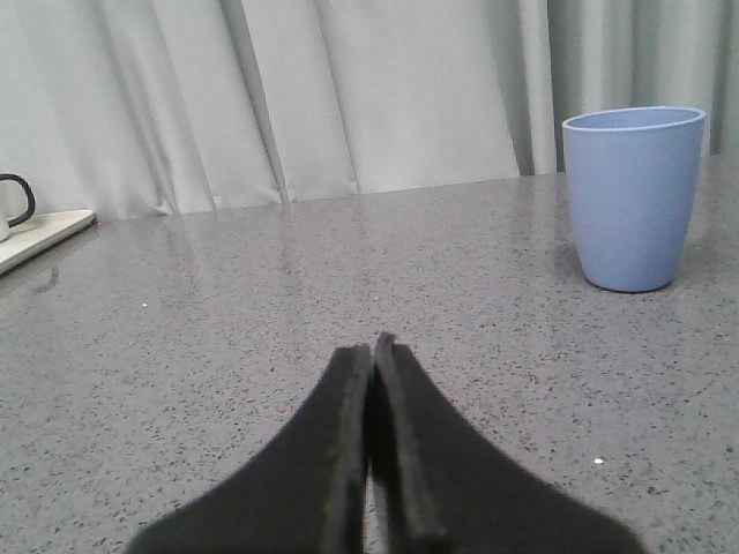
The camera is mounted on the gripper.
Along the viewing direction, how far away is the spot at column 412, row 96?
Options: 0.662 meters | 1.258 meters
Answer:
0.662 meters
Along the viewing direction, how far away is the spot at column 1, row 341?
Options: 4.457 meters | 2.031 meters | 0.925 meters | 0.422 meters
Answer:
0.422 meters
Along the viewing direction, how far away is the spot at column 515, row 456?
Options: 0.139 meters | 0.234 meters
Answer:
0.234 meters
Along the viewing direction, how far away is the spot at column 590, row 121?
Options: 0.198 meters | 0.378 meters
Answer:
0.378 meters
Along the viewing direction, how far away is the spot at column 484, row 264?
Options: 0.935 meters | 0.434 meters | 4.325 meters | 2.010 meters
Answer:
0.434 meters
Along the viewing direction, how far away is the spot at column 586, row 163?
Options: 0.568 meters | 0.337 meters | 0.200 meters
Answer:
0.337 meters
